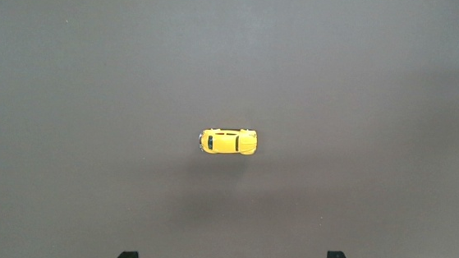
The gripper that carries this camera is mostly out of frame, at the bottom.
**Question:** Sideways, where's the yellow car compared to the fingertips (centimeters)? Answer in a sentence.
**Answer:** Measured sideways from the fingers, the position of the yellow car is 5.8 cm to the left.

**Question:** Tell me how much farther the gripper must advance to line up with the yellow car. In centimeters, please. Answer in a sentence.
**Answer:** Moving straight along its axis, the tool tip reaches the level of the yellow car after 43.0 cm.

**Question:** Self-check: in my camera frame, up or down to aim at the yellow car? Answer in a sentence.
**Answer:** For the jaws to point directly at the yellow car, the camera frame direction is up.

